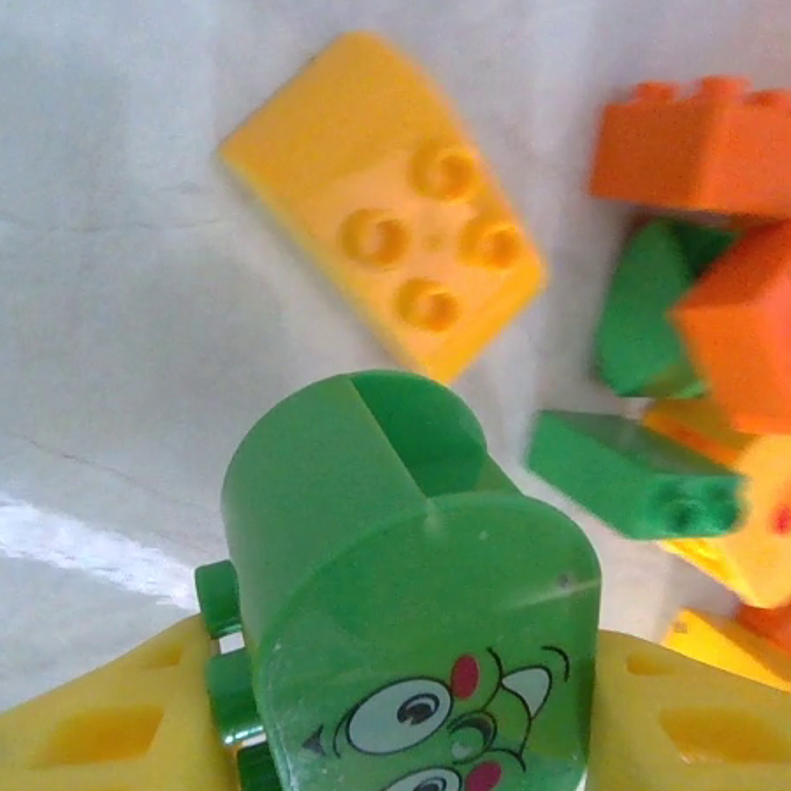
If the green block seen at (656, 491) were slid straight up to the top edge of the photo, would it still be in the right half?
yes
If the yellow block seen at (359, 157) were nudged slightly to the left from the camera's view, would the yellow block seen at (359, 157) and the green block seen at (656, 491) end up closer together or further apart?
further apart
